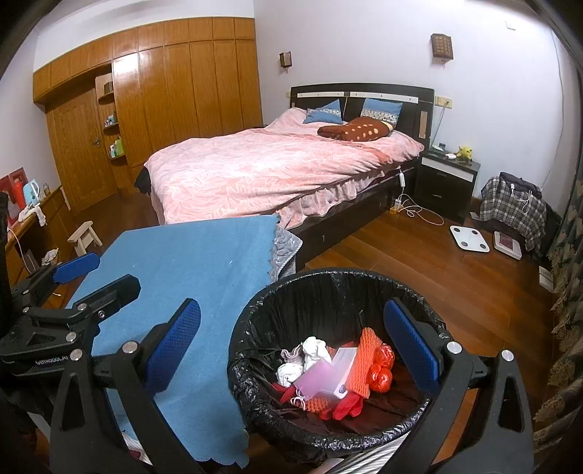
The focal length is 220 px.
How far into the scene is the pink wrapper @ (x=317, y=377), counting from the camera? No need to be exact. ~33 centimeters.
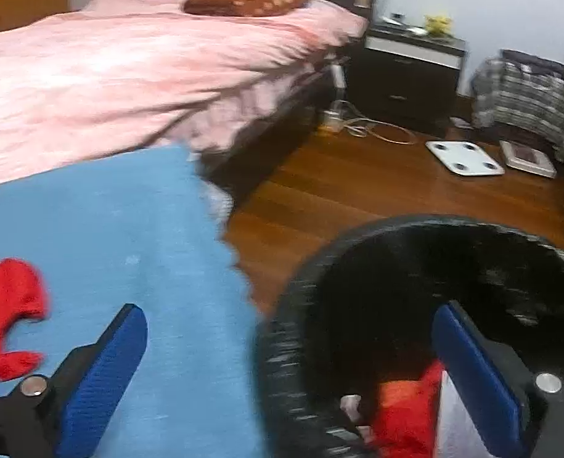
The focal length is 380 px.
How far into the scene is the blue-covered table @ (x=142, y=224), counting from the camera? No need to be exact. ~36 centimeters.
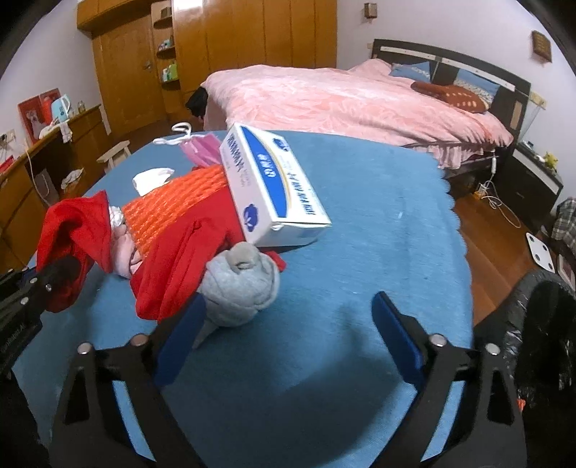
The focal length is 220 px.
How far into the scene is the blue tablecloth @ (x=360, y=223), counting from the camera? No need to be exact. ~20 centimeters.
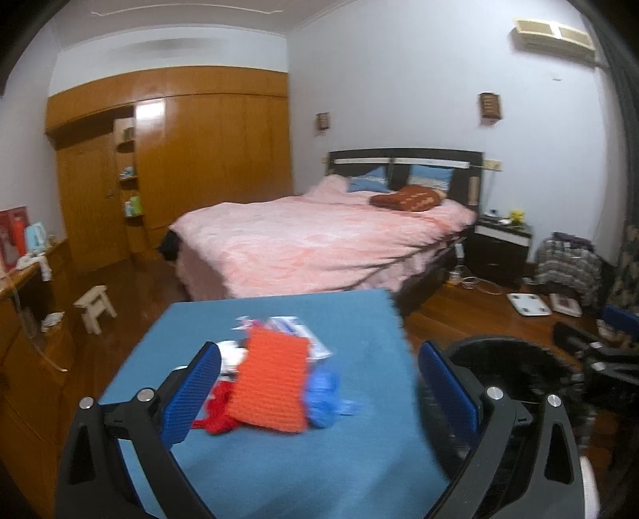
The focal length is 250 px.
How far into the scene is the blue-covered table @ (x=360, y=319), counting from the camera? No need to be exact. ~51 centimeters.
